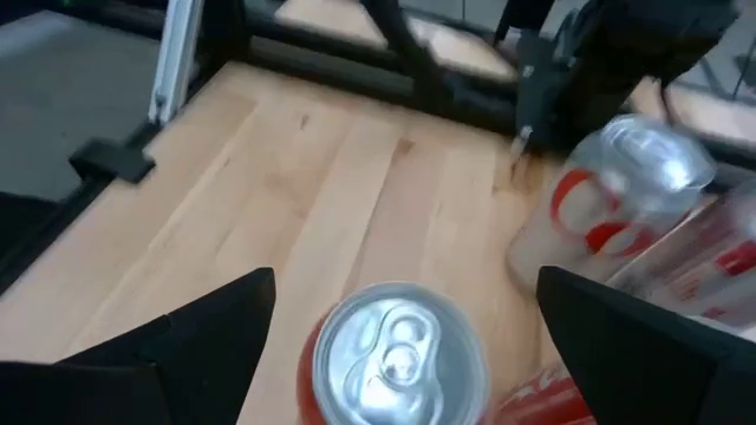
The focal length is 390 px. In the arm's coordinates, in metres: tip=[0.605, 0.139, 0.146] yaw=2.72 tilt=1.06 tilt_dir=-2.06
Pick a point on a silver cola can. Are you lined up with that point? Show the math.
Silver cola can: pixel (623, 193)
Spot straight below the gripper: (400, 310)
Error right in the picture ≈ 0.117 m
Error up in the picture ≈ 0.074 m
Picture right, in the arm's axes = (cos(yaw), sin(yaw)) = (cos(2.72), sin(2.72)) = (-0.912, 0.409)
Picture up, in the arm's axes = (-sin(yaw), cos(yaw)) = (-0.409, -0.912)
Move = error right · picture right + error up · picture up = 0.117 · (-0.912, 0.409) + 0.074 · (-0.409, -0.912) = (-0.137, -0.020) m
New position = tip + move = (0.605, 0.139) + (-0.137, -0.020) = (0.468, 0.119) m
Length of the move = √((-0.137)² + (-0.020)²) = 0.138 m
Lined up (within 0.02 m)? 0.138 ≥ 0.02, so no
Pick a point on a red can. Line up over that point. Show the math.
Red can: pixel (545, 401)
Spot straight below the gripper: (400, 310)
Error right in the picture ≈ 0.074 m
Error up in the picture ≈ -0.011 m
Picture right, in the arm's axes = (cos(yaw), sin(yaw)) = (cos(2.72), sin(2.72)) = (-0.912, 0.409)
Picture up, in the arm's axes = (-sin(yaw), cos(yaw)) = (-0.409, -0.912)
Move = error right · picture right + error up · picture up = 0.074 · (-0.912, 0.409) + (-0.011) · (-0.409, -0.912) = (-0.063, 0.040) m
New position = tip + move = (0.605, 0.139) + (-0.063, 0.040) = (0.542, 0.179) m
Length of the move = √((-0.063)² + 0.040²) = 0.075 m
Lined up before moving (within 0.02 m)? 0.075 ≥ 0.02, so no
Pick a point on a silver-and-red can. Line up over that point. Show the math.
Silver-and-red can: pixel (693, 273)
Spot straight below the gripper: (400, 310)
Error right in the picture ≈ 0.182 m
Error up in the picture ≈ 0.059 m
Picture right, in the arm's axes = (cos(yaw), sin(yaw)) = (cos(2.72), sin(2.72)) = (-0.912, 0.409)
Picture up, in the arm's axes = (-sin(yaw), cos(yaw)) = (-0.409, -0.912)
Move = error right · picture right + error up · picture up = 0.182 · (-0.912, 0.409) + 0.059 · (-0.409, -0.912) = (-0.190, 0.021) m
New position = tip + move = (0.605, 0.139) + (-0.190, 0.021) = (0.415, 0.160) m
Length of the move = √((-0.190)² + 0.021²) = 0.191 m
Lined up before moving (within 0.02 m)? 0.191 ≥ 0.02, so no
